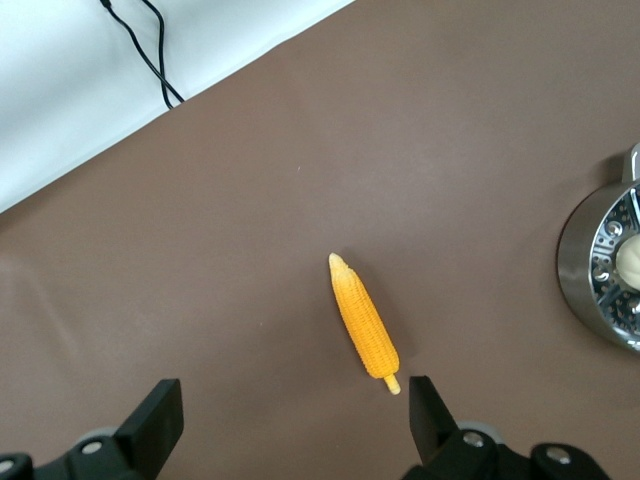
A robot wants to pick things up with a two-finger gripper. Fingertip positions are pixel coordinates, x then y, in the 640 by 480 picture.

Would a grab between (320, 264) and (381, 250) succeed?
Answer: No

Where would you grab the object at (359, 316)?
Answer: [[343, 334], [387, 314]]

